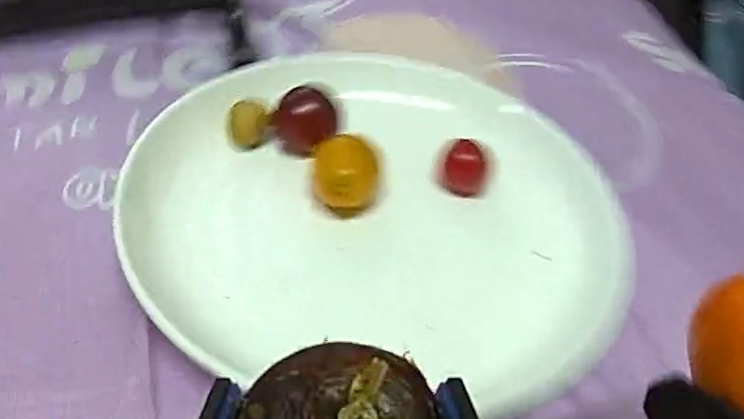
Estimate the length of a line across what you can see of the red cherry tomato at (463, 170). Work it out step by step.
Physical size ≈ 3.1 cm
Edges: (457, 195), (471, 140)
Size in the image = √((471 - 457)² + (195 - 140)²) = 57 px
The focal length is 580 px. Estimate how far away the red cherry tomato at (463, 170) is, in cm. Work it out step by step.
Depth = focal length · physical size / size in the image = 580 · 3.1 / 57 = 31.5 cm
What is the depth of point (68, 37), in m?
0.409
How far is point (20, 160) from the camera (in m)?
0.309
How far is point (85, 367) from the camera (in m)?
0.230
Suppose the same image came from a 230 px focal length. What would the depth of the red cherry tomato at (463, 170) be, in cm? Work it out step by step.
Depth = focal length · physical size / size in the image = 230 · 3.1 / 57 = 12.5 cm
